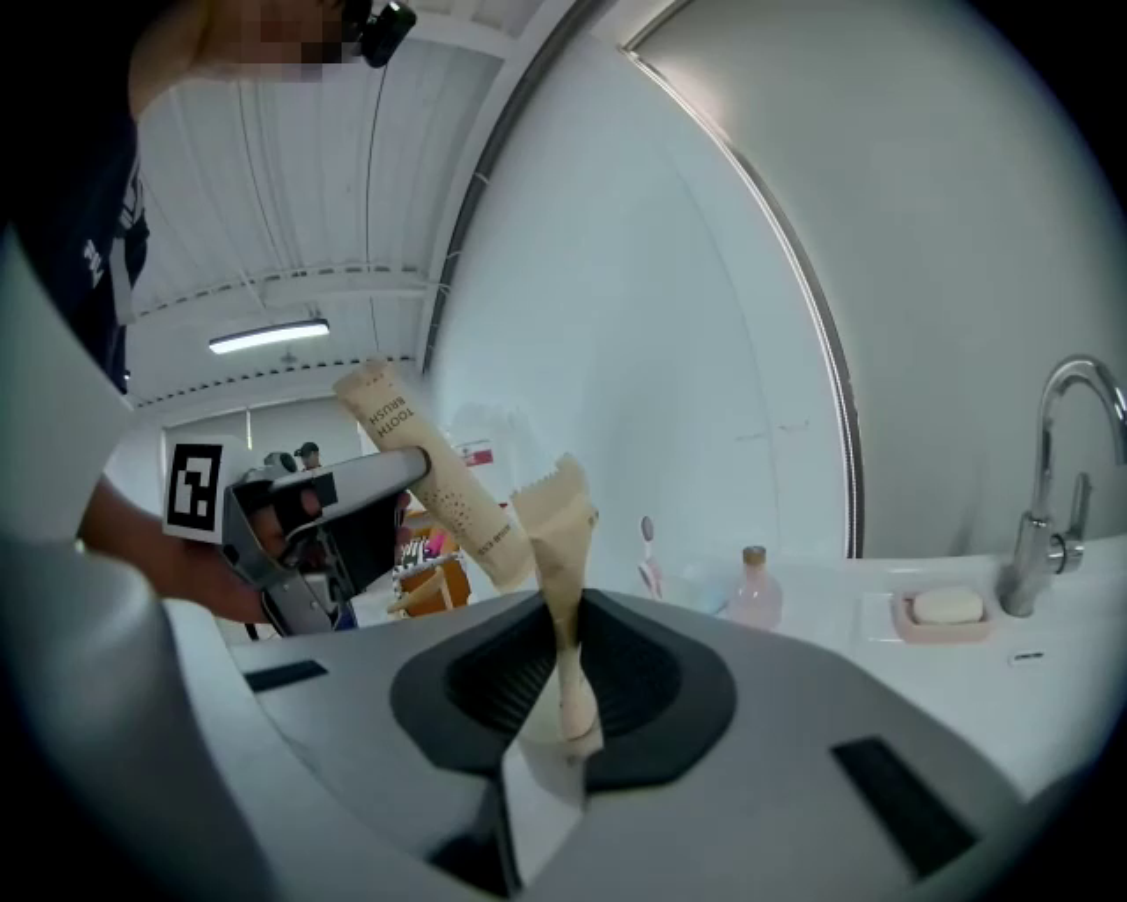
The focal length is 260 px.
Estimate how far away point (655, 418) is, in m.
0.523
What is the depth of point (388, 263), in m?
1.769
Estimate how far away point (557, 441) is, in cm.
85.9
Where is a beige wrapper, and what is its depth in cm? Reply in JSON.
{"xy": [374, 393], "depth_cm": 17.1}
